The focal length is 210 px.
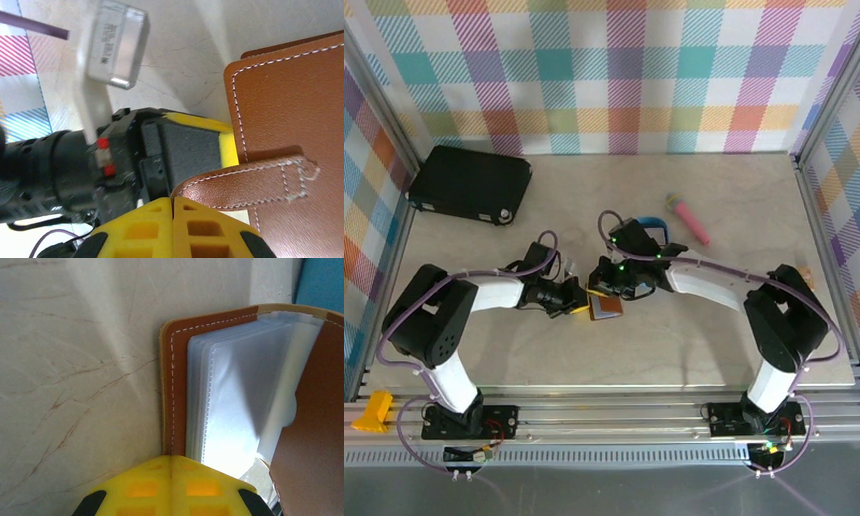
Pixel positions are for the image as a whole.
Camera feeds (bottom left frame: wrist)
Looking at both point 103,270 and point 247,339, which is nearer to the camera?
point 103,270

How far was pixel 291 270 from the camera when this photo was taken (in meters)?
0.13

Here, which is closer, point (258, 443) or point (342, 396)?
point (342, 396)

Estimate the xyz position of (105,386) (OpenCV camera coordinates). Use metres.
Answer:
(-0.019, 0.000, 0.064)

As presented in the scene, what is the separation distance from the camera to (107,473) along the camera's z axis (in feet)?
0.24

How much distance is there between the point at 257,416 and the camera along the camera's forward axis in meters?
0.12

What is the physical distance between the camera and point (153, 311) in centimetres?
6.8

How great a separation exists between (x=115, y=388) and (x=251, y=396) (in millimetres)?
69

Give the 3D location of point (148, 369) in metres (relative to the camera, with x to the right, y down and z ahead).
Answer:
(-0.007, -0.006, 0.073)

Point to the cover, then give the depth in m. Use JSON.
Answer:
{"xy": [317, 419], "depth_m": 0.105}

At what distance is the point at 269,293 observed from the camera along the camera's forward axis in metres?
0.12

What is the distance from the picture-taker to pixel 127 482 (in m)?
0.07

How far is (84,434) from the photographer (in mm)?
63

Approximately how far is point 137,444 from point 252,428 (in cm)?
7.5

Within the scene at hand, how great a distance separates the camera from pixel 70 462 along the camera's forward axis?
63mm

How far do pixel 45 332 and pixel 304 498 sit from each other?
0.15m

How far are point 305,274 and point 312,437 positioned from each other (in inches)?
4.02

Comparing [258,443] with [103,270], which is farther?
[258,443]
